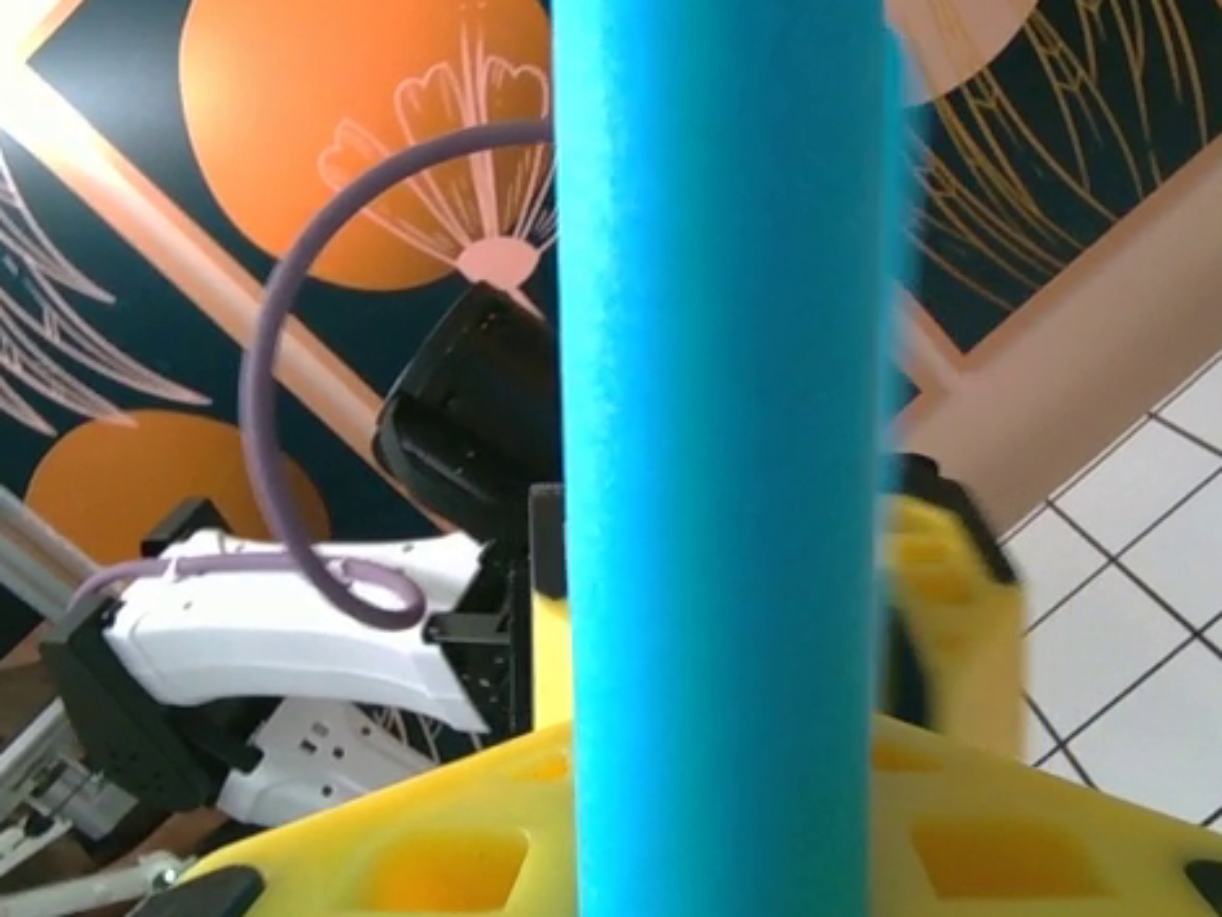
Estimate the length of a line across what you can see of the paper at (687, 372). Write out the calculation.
Physical span ≈ 1.7 cm
Opposite edges: (560, 376), (891, 368)
Span in the image = √((891 − 560)² + (376 − 368)²) = 331 px
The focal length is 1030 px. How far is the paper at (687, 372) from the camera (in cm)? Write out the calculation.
Depth = focal length × physical span ÷ span in the image = 1030 × 1.7 ÷ 331 = 5.3 cm
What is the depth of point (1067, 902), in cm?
5.9
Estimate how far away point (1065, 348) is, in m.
0.800
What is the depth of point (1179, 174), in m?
0.775
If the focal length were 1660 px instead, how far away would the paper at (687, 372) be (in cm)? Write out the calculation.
Depth = focal length × physical span ÷ span in the image = 1660 × 1.7 ÷ 331 = 8.5 cm
